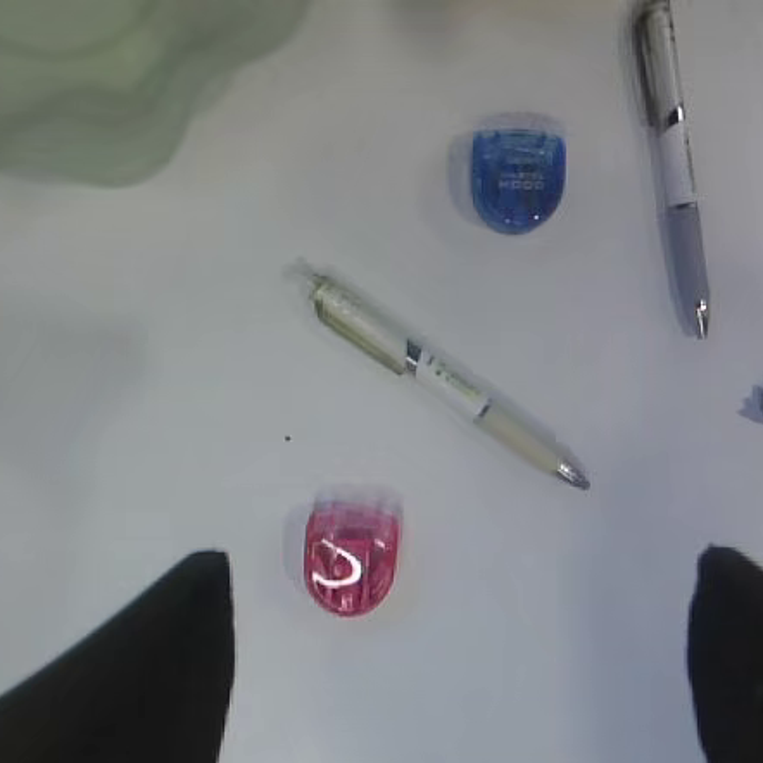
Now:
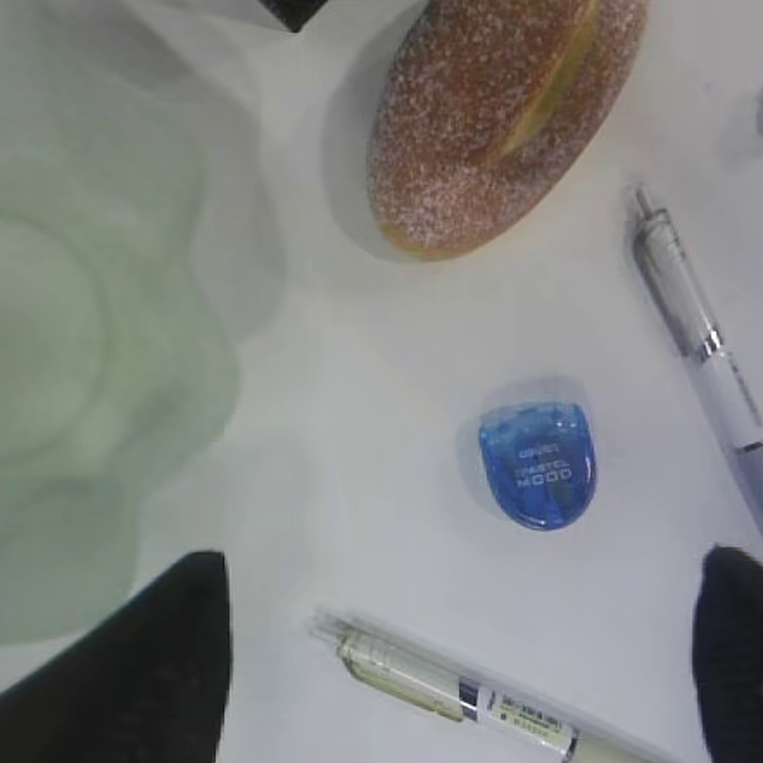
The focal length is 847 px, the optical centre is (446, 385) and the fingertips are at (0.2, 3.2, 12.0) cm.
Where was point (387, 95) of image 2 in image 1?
out of view
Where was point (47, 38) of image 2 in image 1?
out of view
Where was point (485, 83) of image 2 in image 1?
out of view
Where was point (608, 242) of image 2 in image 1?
[614, 14]
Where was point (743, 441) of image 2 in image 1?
[676, 200]
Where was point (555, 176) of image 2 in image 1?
out of view
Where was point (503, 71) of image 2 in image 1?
out of view
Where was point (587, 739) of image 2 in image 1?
[497, 408]
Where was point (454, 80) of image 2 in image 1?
out of view
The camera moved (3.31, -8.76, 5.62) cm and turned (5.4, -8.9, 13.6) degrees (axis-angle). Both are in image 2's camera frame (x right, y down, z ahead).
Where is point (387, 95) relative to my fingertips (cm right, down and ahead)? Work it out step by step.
Match in image 1: out of view, so can't triangulate
Depth by eye ≈ 25.0 cm
Right of the camera = (x − centre x) × depth / focal length = (387 − 446) × 25.0 / 847 = -1.7 cm
Down from the camera = (y − centre y) × depth / focal length = (95 − 385) × 25.0 / 847 = -8.6 cm
From the fingertips = (right, down, depth) − fingertips = (-1.7, -8.6, 25.0) − (0.2, 3.2, 12.0) = (-1.9, -11.8, 13.0) cm
Would closing now pinch that exact spot? no
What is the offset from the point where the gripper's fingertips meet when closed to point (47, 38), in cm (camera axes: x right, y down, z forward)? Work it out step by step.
Match in image 1: out of view, so can't triangulate
Depth by eye ≈ 27.2 cm
Right of the camera ≈ -12.7 cm
Down from the camera ≈ -11.0 cm
From the fingertips = (right, down, depth) − fingertips = (-12.7, -11.0, 27.2) − (0.2, 3.2, 12.0) = (-12.9, -14.2, 15.2) cm
Would closing now pinch that exact spot? no
